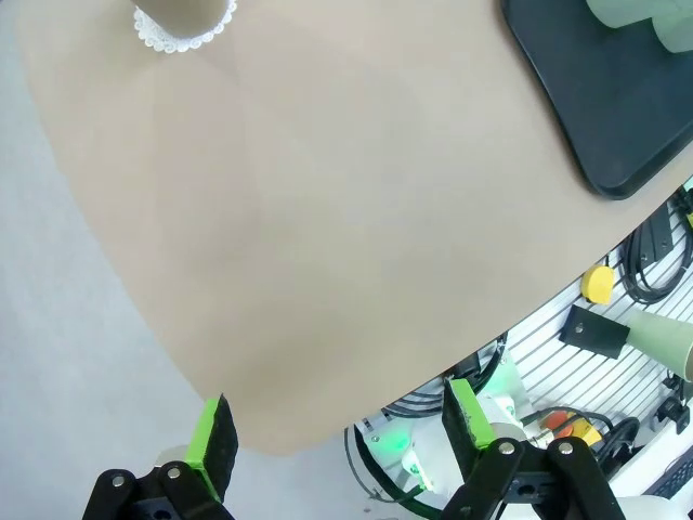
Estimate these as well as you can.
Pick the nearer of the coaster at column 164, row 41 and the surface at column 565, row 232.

I'd say the coaster at column 164, row 41.

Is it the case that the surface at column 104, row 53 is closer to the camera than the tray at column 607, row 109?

Yes.

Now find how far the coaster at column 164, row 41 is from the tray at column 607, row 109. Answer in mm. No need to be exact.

Somewhere around 447 mm.

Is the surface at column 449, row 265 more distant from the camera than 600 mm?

No.

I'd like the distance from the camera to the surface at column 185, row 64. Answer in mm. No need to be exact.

The depth is 287 mm.

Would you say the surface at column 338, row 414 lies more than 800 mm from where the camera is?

No.

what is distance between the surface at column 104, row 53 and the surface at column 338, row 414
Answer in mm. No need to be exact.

Roughly 407 mm.

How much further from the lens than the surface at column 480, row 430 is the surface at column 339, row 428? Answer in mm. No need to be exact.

The surface at column 339, row 428 is 259 mm farther back.

